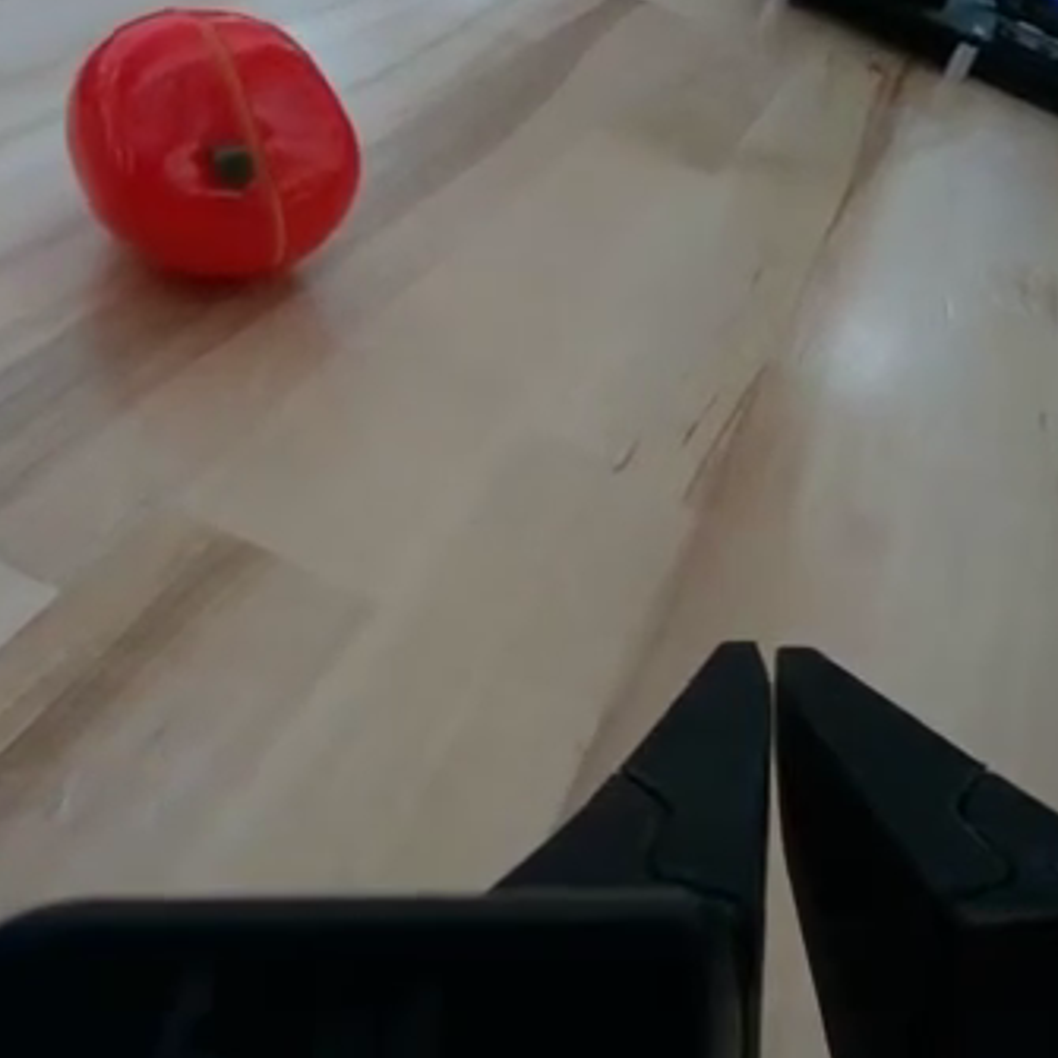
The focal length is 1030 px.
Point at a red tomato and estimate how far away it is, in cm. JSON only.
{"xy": [210, 127], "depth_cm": 21.1}
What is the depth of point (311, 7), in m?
0.367
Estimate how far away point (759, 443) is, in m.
0.268
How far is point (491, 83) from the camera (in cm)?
37.0
